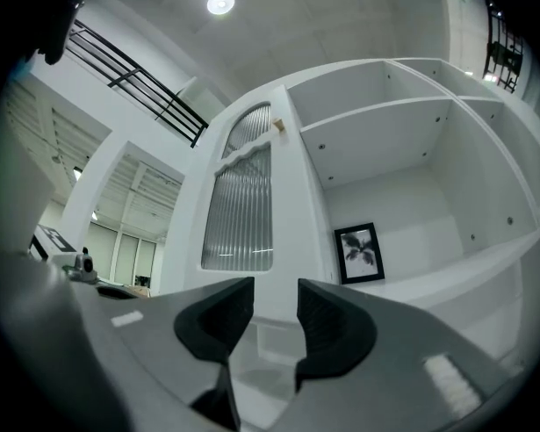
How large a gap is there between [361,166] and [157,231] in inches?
212.31

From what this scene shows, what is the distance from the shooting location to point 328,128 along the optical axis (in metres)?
0.225

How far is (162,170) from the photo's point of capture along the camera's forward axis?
1.275 metres

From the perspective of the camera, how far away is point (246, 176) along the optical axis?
26.9 cm

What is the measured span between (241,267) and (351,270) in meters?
0.281

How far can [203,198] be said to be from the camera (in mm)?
326

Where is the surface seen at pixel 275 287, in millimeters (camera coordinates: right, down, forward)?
(6, 85, 147)

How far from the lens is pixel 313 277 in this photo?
0.129m

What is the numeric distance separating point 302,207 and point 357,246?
25.7cm

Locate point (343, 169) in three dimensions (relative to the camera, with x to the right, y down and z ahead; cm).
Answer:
(20.5, -13.2, 32.9)

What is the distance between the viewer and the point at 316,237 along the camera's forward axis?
0.479 feet

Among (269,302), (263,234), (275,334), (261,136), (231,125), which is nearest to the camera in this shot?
(269,302)

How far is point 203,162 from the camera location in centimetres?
122.8

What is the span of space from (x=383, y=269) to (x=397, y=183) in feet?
0.828

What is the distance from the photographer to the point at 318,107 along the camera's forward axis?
0.416 metres

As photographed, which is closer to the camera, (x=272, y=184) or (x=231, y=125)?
(x=272, y=184)

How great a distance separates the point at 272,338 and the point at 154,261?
675.7 cm

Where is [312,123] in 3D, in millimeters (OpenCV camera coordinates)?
(179, -400, 486)

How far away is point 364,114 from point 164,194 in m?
2.776

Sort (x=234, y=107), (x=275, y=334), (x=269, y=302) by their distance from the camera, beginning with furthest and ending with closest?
(x=234, y=107), (x=275, y=334), (x=269, y=302)

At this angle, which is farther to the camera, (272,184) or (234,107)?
(234,107)

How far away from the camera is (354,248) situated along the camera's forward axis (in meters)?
0.312

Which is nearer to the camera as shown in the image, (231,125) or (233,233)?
(233,233)
